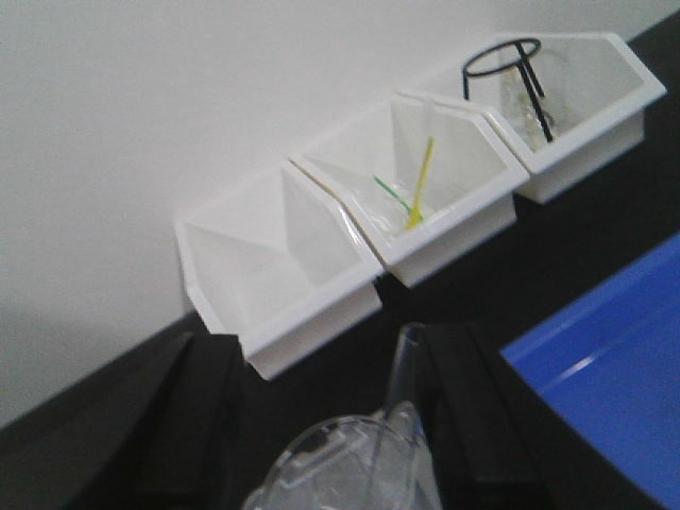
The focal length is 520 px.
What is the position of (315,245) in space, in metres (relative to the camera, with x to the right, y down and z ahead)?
(-0.015, 0.015, 0.597)

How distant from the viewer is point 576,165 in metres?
0.525

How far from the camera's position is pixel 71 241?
60.0 cm

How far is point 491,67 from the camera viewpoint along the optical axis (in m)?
0.592

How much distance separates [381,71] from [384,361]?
37.4cm

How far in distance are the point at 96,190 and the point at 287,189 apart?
214 mm

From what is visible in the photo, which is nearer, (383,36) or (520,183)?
(520,183)

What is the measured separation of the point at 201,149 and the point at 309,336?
0.870 feet

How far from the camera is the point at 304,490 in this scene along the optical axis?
269mm

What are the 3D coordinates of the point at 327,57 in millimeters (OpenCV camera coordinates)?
(0, -210, 628)

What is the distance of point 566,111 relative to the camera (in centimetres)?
61.4

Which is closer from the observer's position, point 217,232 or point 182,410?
point 182,410

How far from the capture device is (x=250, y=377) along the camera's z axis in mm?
517

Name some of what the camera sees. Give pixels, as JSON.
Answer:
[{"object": "thin clear glass test tube", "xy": [404, 372]}, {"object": "clear glass beaker", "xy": [340, 468]}]

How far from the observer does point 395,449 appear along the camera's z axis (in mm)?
259

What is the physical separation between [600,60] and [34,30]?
22.41 inches

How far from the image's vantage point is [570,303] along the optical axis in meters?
0.418

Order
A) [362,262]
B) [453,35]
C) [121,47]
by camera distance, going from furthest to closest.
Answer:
[453,35] > [121,47] > [362,262]
